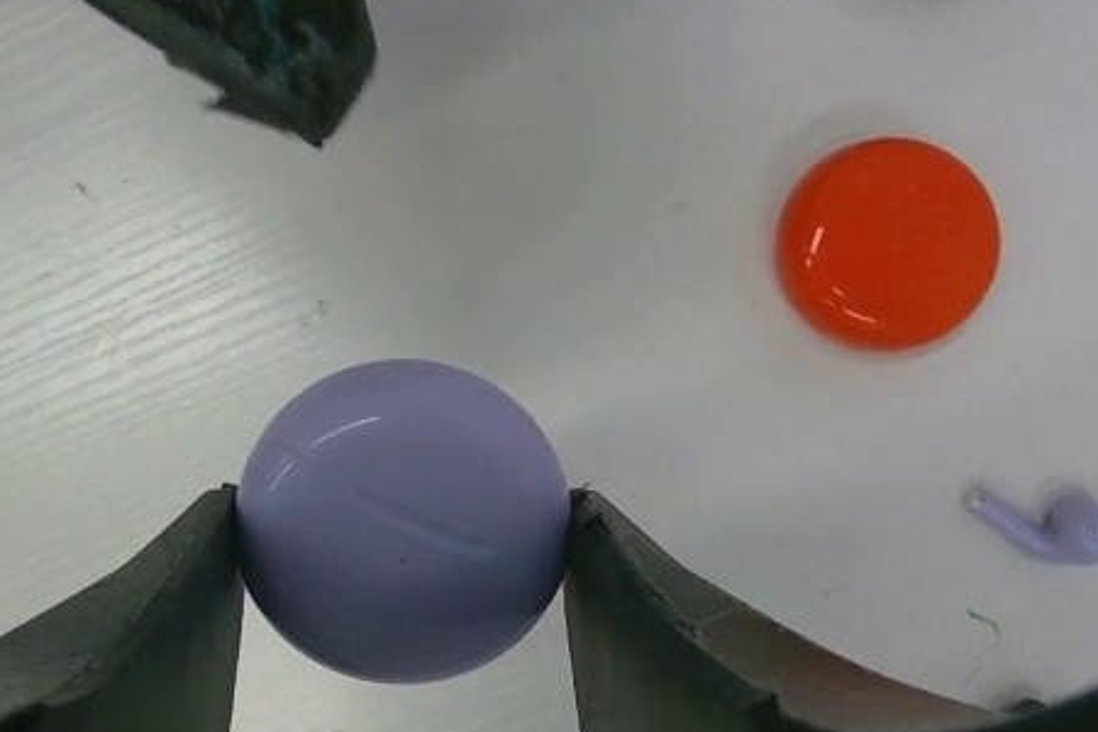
### Suppose wrapping paper unrolled sideways across the frame reached the orange disc @ (889,228) first and the tiny lilac earbud @ (1079,533) second. Which edge, left or right, did it start at?
left

### If a robot misplaced the orange disc @ (889,228) onto the tiny lilac earbud @ (1079,533)'s location, which direction in the image fixes it, right or left?
left

